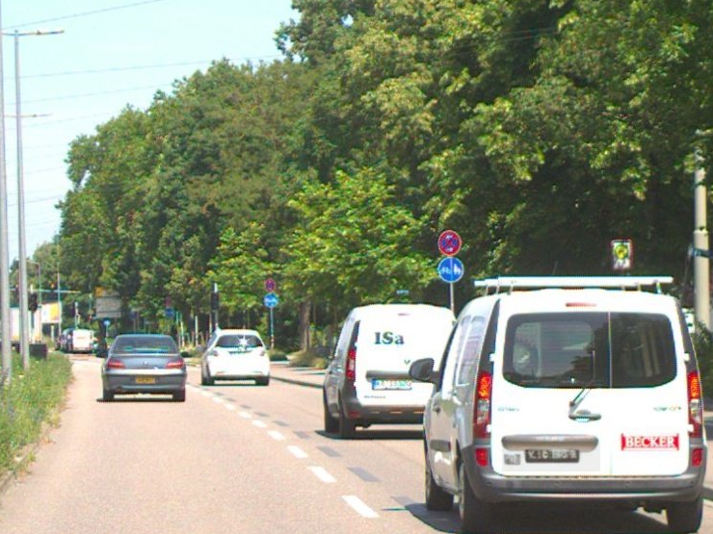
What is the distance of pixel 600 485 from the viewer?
22.8m

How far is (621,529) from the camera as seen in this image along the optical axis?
81.5 ft

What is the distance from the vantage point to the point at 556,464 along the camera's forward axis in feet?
74.8

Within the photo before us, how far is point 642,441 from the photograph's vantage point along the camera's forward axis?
22842mm

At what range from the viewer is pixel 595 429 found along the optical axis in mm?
22802

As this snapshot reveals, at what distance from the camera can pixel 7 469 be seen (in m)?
29.7

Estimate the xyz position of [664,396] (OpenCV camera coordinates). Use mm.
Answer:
(2123, 893, 22827)

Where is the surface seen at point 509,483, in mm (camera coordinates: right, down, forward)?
(1071, 1510, 23113)

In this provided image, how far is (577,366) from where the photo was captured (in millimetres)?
23172

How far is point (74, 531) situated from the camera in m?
24.5

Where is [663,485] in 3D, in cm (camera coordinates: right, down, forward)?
(212, 150, 2284)

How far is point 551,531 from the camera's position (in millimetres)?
24623
